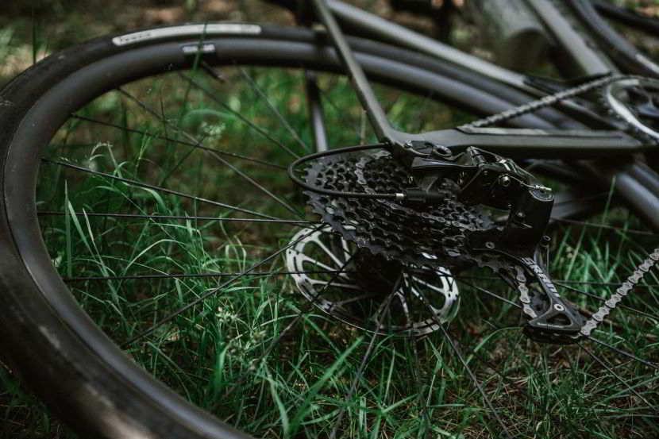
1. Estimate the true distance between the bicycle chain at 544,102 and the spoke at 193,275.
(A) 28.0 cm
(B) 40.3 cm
(B) 40.3 cm
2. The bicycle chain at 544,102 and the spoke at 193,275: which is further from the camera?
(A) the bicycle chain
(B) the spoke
(A) the bicycle chain
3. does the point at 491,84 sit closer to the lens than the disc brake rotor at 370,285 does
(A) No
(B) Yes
(A) No
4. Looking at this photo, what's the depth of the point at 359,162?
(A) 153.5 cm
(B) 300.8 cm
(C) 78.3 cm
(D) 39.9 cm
(C) 78.3 cm
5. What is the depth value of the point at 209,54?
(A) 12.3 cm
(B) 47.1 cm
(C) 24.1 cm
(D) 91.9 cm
(D) 91.9 cm
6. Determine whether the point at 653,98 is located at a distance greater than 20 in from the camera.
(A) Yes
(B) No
(A) Yes
